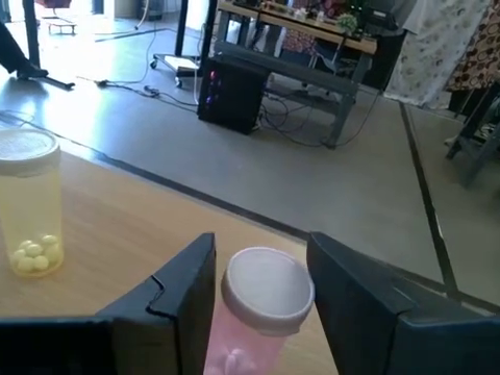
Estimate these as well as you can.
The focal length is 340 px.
> If I slice the image with a vertical cut through the gripper, which piece, right or left, would not contain the yellow bottle at (22, 201)?
Right.
> Would `dist(the pink bottle at (253, 306)) < dist(the yellow bottle at (22, 201))` evaluate to true, with dist measured from the camera?
Yes.
> Someone ordered these by distance from the lens, farthest first: the yellow bottle at (22, 201), then the pink bottle at (253, 306). Is that correct or wrong?
Correct.
> Of the yellow bottle at (22, 201) and the pink bottle at (253, 306), how many sit further left in the photo than the pink bottle at (253, 306): none or one?
One.
